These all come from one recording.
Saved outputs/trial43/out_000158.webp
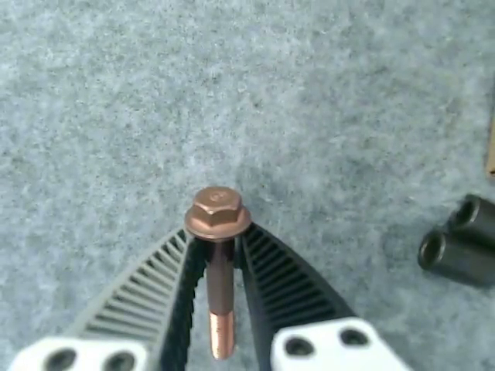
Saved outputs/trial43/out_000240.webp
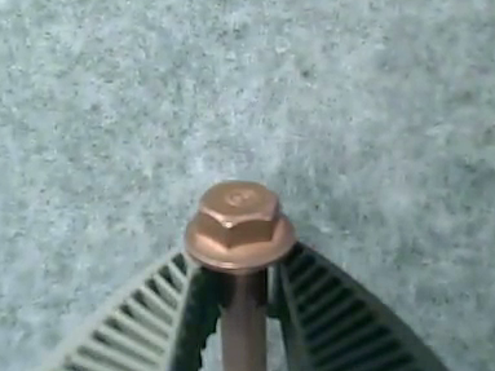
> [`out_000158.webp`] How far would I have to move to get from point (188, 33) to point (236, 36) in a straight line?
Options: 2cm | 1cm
2cm
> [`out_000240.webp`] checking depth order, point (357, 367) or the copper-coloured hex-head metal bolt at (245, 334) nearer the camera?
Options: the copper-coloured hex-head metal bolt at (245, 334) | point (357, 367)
point (357, 367)
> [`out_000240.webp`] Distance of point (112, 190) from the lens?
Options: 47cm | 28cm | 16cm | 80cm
16cm
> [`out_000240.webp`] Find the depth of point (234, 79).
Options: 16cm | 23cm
16cm
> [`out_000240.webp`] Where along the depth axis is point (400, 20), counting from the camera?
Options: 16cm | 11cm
16cm
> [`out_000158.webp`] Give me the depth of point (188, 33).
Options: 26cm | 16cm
16cm
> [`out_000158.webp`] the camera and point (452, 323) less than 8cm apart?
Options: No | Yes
No
